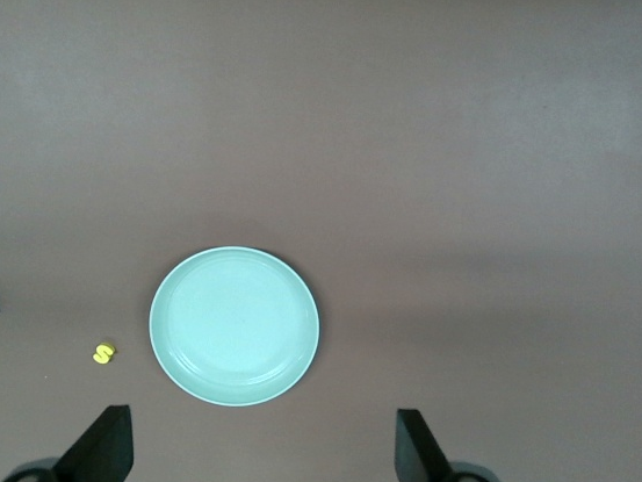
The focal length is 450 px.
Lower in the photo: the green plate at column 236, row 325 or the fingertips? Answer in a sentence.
The fingertips are lower in the photo.

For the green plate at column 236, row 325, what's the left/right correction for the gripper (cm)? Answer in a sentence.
Seen from the wrist camera, the green plate is offset from the fingertips by 6.0cm to the left.

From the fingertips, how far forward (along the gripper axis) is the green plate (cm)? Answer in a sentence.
Along where the gripper points, the separation between its tips and the green plate is 37.5cm.

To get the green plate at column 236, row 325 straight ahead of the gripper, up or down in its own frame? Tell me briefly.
You'd move down.

